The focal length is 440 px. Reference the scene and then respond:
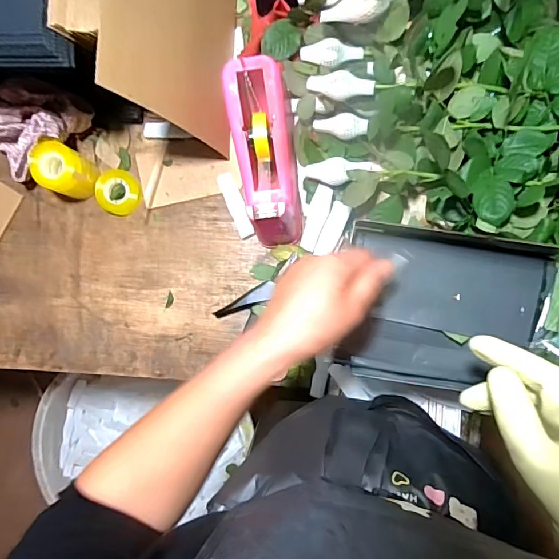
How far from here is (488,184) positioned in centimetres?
51.0

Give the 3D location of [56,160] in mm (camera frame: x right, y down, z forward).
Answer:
(-284, -148, 614)

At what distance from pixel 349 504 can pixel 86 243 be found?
55.2 cm

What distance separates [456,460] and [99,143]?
60.9cm

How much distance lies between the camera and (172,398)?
1.209 feet

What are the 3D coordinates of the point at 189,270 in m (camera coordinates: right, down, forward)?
(-0.124, -0.009, 0.635)

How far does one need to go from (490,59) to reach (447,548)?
21.40 inches

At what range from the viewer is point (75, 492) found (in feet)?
1.136

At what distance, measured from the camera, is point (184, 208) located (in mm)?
642

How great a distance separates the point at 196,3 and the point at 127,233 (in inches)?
11.69

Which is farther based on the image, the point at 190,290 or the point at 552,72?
the point at 190,290

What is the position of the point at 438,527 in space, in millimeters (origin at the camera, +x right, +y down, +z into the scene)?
(91, 143, 233)

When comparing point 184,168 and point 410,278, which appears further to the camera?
point 184,168

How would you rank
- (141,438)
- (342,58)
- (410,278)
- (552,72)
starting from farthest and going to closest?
(342,58)
(552,72)
(410,278)
(141,438)

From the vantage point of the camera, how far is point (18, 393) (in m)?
1.536

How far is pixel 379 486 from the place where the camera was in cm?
34.3

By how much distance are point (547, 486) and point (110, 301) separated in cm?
57.2

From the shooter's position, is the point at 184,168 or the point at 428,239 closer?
the point at 428,239

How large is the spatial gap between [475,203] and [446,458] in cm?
29.2

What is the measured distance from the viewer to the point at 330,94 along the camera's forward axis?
0.574m

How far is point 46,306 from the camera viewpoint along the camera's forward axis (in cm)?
66.3

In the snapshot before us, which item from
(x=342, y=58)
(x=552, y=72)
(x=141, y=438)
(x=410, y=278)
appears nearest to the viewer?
(x=141, y=438)

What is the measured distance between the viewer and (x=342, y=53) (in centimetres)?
60.7
